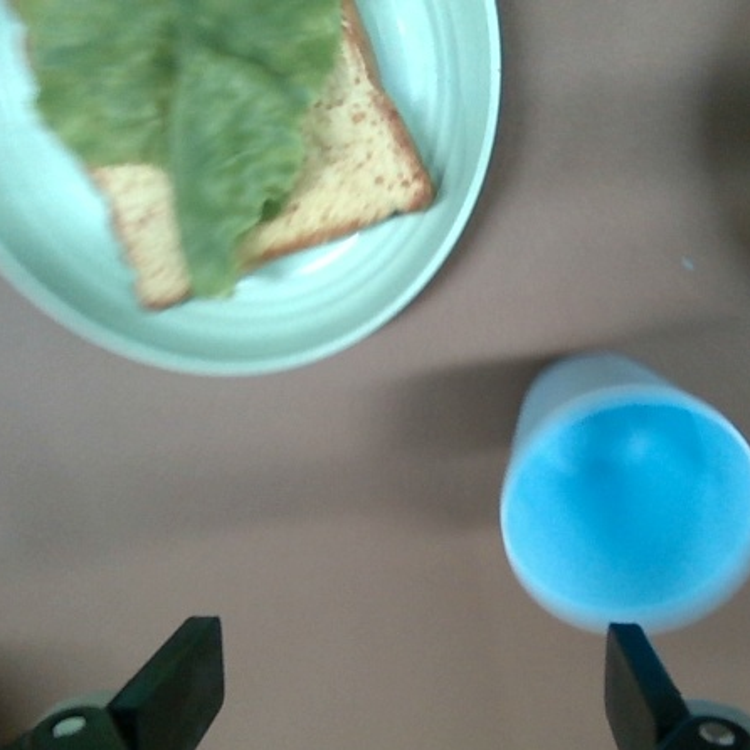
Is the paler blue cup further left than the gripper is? No.
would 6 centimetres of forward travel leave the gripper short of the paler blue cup Yes.
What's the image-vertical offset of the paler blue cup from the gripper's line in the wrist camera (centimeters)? 1.7 centimetres up.
